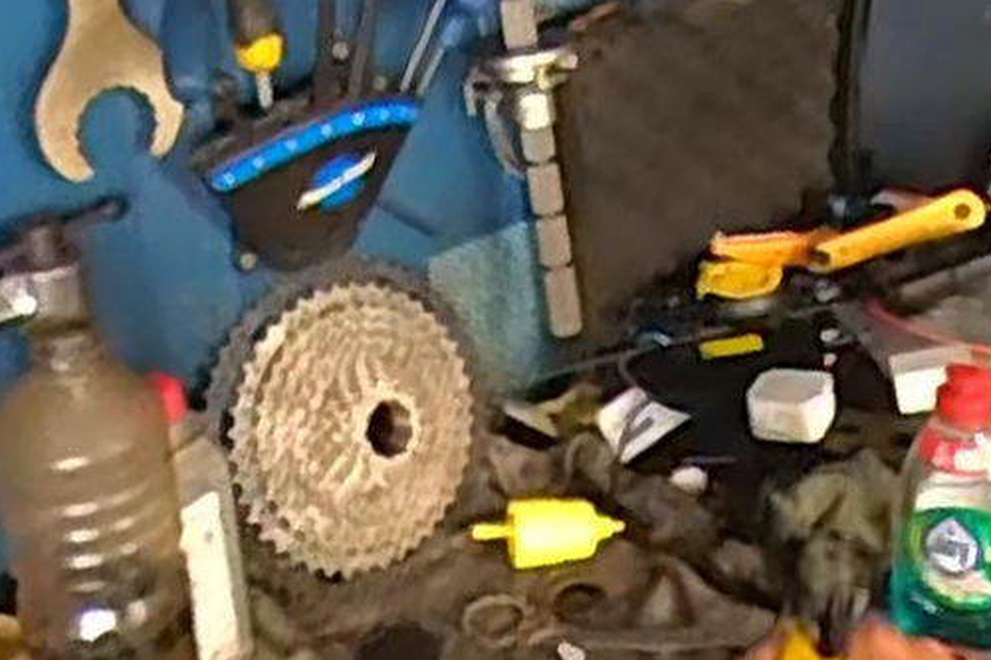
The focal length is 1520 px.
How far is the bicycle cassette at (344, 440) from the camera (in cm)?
88.9
